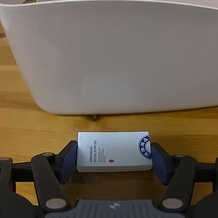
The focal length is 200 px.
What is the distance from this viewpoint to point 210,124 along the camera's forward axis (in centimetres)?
18.8

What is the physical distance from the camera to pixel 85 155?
14.3 centimetres

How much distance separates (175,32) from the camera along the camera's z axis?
0.356ft

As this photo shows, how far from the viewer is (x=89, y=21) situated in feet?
0.331

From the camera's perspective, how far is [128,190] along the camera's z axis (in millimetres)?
149

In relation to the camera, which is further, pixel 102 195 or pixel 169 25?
pixel 102 195

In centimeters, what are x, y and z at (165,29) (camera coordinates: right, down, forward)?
(3.3, -4.6, 10.7)

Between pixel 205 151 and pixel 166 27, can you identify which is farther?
pixel 205 151

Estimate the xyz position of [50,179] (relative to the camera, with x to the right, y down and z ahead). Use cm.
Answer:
(-2.5, 3.0, 7.8)

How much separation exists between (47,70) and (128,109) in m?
0.080

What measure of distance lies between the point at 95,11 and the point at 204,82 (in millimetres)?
109

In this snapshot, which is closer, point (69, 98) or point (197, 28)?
point (197, 28)

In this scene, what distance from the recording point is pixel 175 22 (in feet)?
0.336

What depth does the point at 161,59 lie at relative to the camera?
0.128 m

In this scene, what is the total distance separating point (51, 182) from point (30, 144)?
4.20 inches

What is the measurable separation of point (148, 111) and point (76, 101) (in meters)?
0.068

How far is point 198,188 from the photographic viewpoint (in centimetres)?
14.3
